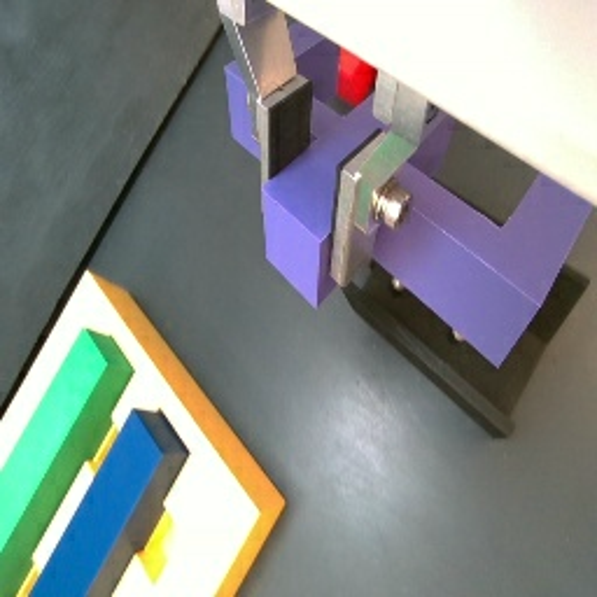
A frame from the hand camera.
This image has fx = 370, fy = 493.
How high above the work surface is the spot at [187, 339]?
0 millimeters
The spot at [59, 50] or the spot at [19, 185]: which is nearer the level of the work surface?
the spot at [19, 185]
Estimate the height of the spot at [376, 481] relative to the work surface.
0 millimeters
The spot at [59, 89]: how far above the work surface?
77 millimeters
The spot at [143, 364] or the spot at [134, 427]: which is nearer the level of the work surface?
the spot at [143, 364]
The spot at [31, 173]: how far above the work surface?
66 millimeters
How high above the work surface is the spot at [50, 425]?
82 millimeters
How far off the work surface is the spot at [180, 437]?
54 millimeters
